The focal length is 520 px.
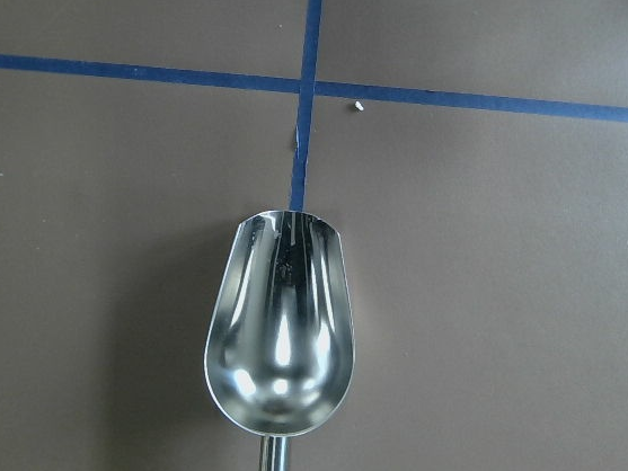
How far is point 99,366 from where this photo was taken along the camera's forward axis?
0.38 meters

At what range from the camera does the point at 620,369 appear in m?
0.38

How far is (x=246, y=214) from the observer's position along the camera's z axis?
1.230 feet

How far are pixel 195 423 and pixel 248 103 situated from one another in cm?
23.5

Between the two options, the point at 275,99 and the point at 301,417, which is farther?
the point at 275,99

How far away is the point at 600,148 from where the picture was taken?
1.224 ft

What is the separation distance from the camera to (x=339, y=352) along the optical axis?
35.1 centimetres

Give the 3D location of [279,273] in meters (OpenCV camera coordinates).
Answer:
(-0.024, 0.026, 0.359)

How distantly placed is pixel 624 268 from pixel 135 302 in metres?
0.35

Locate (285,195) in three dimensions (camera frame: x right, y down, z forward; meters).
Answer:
(-0.020, -0.029, 0.374)

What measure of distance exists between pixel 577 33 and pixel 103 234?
369mm

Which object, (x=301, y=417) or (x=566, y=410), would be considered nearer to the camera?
(x=301, y=417)

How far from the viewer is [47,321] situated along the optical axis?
377 millimetres

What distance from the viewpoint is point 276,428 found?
33.3 centimetres

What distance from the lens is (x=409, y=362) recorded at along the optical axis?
37.9 cm

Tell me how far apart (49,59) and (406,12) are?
257 mm

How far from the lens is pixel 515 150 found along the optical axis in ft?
1.22

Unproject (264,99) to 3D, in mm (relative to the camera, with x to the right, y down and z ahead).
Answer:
(-35, -97, 371)

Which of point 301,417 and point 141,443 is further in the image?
point 141,443

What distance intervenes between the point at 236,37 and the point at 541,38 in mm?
217
